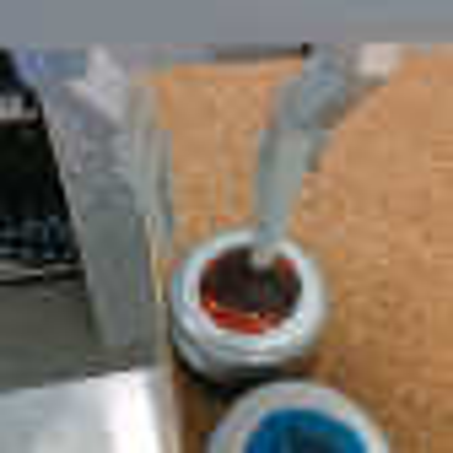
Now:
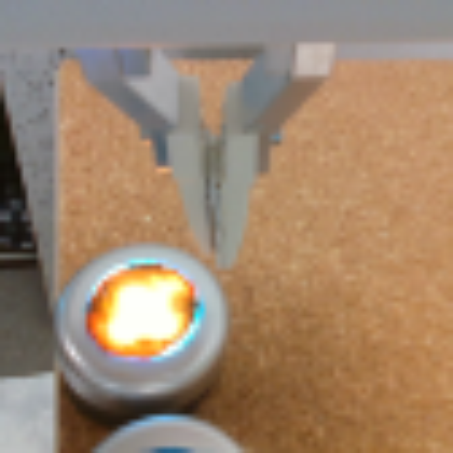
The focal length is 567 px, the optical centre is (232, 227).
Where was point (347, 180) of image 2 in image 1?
[414, 162]
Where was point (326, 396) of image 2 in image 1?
[420, 363]
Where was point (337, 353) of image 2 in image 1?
[425, 323]
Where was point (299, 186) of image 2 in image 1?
[368, 170]
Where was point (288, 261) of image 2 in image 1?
[367, 241]
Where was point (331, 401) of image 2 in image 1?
[426, 368]
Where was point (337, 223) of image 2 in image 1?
[409, 203]
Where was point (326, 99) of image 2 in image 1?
[383, 87]
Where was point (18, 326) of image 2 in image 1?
[65, 337]
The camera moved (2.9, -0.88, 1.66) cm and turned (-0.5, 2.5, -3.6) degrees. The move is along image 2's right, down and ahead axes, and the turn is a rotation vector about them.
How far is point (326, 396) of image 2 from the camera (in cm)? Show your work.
Match in image 1: (420, 363)
Lens distortion: small
Without the rotation = (420, 363) rotated by (0.5, -2.5, 3.6) degrees = (384, 367)
Parallax in x = 384 − 326 = 58 px
Pixels from centre = 384 − 232 = 152 px
Depth = (focal length × move right − pixels from centre × move ahead) / parallax = (567 × 2.9 − 152 × 1.66) / 58 = (1644.3 − 252.32) / 58 = 1391.98 / 58 = 24.0 cm
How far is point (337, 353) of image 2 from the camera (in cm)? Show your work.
Match in image 1: (425, 323)
Lens distortion: small
Without the rotation = (425, 323) rotated by (0.5, -2.5, 3.6) degrees = (391, 328)
Parallax in x = 391 − 337 = 54 px
Pixels from centre = 391 − 232 = 159 px
Depth = (focal length × move right − pixels from centre × move ahead) / parallax = (567 × 2.9 − 159 × 1.66) / 54 = (1644.3 − 263.94) / 54 = 1380.36 / 54 = 25.6 cm
